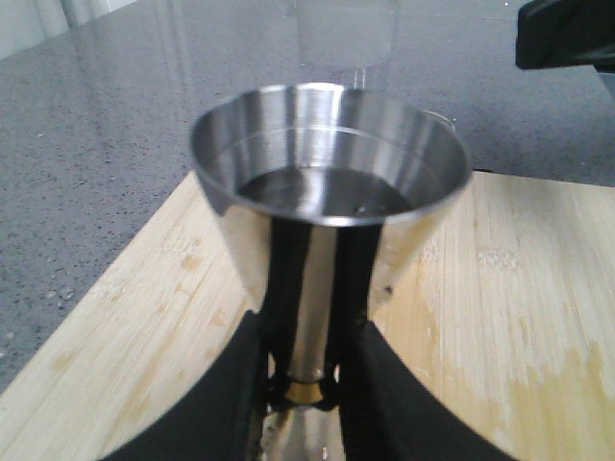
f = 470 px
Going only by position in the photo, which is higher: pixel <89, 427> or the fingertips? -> the fingertips
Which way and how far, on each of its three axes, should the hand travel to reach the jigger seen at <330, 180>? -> 5 millimetres to the right, then 42 millimetres up, then 2 millimetres forward
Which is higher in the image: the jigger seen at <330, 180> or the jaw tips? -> the jigger seen at <330, 180>
